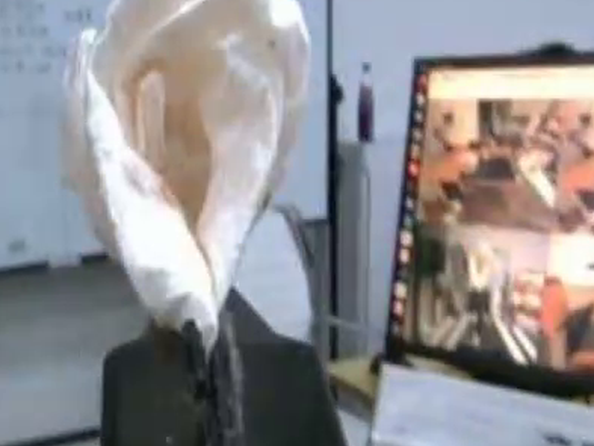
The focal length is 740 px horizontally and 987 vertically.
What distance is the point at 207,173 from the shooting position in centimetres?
13.8

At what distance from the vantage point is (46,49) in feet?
8.352

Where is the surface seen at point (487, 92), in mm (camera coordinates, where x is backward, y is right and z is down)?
(-1291, 291, -151)

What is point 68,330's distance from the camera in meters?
2.867

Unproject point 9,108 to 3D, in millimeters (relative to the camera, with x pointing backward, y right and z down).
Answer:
(-2494, -1007, -313)

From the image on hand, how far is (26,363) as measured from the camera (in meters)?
2.777

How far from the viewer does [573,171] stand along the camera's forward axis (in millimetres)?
1215

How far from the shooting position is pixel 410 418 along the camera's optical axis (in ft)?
1.055

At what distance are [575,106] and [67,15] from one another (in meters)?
1.855

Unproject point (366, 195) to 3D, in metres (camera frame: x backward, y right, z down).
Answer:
(-3.309, 0.275, -0.081)

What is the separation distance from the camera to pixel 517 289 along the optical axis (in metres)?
1.226

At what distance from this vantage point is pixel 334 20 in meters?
3.362

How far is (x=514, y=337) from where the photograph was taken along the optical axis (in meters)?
1.215

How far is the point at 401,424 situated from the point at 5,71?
8.009ft
